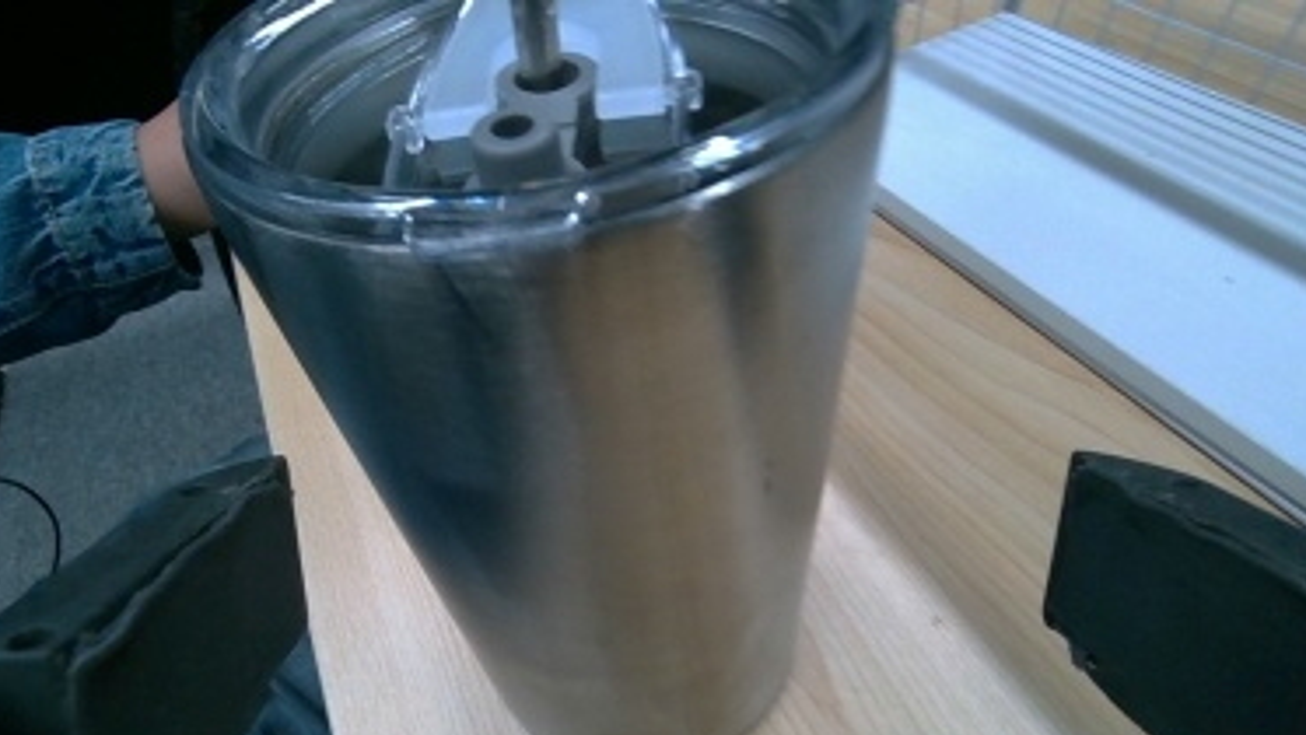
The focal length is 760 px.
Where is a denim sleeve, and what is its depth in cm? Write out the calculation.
Pixel: (19, 253)
Edge pixels: (15, 138), (32, 351)
Size in the image = √((32 − 15)² + (351 − 138)²) = 214 px
True size ≈ 9.3 cm
Distance from the camera = focal length × true size ÷ size in the image = 760 × 9.3 ÷ 214 = 33.0 cm
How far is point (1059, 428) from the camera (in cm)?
23.9
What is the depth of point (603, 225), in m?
0.071
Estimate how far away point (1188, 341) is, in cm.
24.1
